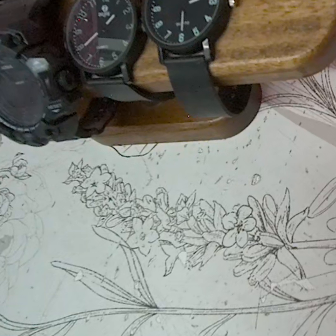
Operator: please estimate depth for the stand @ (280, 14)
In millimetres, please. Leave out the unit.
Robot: 169
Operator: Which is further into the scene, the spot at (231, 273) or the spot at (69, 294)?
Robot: spot at (69, 294)
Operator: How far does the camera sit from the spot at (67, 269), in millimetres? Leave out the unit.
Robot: 292
